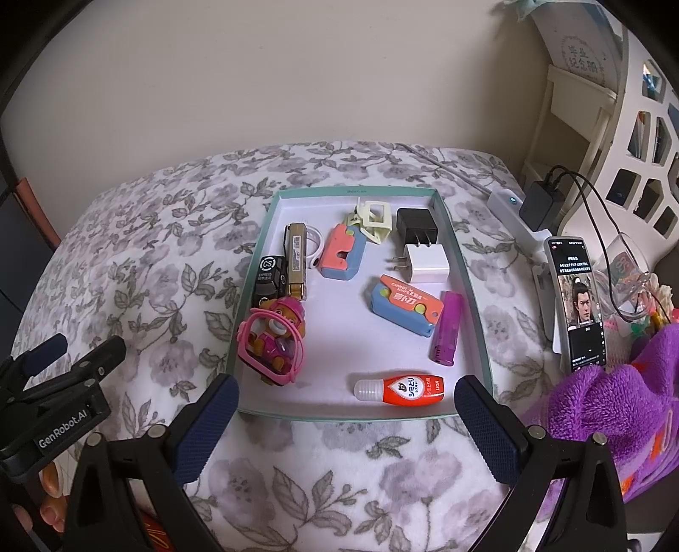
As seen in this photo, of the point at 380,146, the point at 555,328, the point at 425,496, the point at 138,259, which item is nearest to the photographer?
the point at 425,496

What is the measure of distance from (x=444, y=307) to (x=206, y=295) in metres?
0.278

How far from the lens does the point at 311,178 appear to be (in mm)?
411

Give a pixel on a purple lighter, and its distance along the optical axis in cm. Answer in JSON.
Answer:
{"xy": [446, 336], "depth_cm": 23.6}

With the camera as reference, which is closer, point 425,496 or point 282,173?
point 425,496

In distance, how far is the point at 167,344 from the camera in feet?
0.846

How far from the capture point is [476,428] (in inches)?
3.24

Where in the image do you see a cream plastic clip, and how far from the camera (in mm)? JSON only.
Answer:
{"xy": [374, 217], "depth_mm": 314}

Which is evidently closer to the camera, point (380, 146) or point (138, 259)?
point (138, 259)

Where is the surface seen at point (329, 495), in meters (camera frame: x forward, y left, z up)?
(0.173, 0.012, -0.163)

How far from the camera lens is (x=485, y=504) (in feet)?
0.501

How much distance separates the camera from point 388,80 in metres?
0.390

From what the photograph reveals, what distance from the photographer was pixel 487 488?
6.34 inches

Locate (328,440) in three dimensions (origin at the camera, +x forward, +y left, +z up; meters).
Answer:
(0.201, 0.014, -0.121)

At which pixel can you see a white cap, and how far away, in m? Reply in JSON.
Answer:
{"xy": [368, 390], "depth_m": 0.208}

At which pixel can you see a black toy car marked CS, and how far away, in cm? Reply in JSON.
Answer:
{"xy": [270, 276], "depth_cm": 26.2}

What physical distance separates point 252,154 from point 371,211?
36.4cm

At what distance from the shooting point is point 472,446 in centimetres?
18.6

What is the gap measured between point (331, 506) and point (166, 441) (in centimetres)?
17.4

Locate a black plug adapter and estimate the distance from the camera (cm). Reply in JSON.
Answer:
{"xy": [416, 232], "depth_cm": 27.8}

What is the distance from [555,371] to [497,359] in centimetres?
8.2

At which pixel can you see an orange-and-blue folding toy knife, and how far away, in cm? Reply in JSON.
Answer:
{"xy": [405, 306], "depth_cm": 24.3}

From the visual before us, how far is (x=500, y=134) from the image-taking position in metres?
0.440
